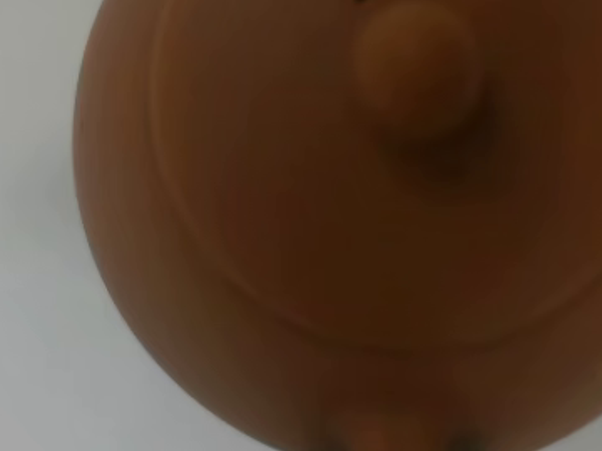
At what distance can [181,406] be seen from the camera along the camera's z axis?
27.0cm

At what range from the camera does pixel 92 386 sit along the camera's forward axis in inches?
10.80

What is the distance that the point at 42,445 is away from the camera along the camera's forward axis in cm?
28.5

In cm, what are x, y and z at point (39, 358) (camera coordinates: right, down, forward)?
(-6.9, 3.5, 27.5)

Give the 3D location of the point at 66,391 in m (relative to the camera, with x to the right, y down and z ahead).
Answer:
(-0.062, 0.044, 0.277)

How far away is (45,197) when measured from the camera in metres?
0.26

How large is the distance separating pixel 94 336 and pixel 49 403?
0.084 ft

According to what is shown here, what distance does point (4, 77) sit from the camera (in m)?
0.24

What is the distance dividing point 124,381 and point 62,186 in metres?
0.06

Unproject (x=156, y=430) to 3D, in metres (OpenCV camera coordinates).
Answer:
(-0.038, 0.054, 0.274)

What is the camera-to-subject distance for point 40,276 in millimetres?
266

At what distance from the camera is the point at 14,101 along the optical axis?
0.803 feet

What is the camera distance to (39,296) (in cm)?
26.8

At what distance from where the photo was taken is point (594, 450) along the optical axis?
0.24 metres
